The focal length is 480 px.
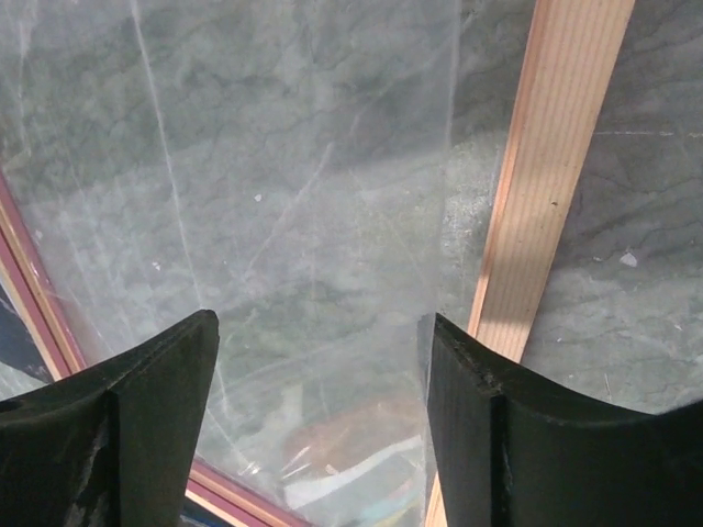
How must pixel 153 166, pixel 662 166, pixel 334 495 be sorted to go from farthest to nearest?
1. pixel 334 495
2. pixel 153 166
3. pixel 662 166

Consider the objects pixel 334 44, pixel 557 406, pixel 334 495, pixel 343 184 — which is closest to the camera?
pixel 557 406

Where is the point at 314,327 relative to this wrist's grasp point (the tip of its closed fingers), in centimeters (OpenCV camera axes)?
(-0.7, 1.2, 7.6)

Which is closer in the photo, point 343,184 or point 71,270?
point 343,184

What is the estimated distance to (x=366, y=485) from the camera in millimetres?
282

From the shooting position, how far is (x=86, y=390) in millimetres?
82

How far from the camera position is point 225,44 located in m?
0.165

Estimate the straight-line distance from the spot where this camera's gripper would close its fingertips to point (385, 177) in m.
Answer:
0.055

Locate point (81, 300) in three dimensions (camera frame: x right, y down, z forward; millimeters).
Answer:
(-191, 26, 330)

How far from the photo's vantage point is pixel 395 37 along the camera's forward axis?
138 millimetres

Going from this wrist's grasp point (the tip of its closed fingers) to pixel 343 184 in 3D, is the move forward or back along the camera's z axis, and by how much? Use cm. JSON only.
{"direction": "forward", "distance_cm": 2.5}

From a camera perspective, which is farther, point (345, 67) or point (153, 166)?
point (153, 166)

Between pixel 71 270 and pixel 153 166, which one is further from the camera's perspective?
pixel 71 270

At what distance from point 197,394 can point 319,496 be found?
0.748ft

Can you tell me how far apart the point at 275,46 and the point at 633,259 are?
0.426 feet

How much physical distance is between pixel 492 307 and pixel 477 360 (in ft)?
0.227

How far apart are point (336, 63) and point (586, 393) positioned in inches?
5.67

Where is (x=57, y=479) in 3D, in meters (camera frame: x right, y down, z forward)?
(-0.040, 0.030, 0.064)

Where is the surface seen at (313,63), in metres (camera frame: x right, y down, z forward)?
(-0.012, -0.065, 0.154)

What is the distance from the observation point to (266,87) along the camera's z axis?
166mm

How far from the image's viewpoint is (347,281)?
199mm

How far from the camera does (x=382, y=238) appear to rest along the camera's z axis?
179mm

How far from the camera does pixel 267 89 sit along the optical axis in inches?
6.58

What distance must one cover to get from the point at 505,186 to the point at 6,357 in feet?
1.756

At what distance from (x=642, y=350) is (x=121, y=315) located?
29.5 cm

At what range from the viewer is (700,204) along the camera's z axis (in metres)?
0.126

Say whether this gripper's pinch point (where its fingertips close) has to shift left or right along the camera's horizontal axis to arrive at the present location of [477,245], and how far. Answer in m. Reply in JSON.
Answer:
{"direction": "right", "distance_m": 0.053}
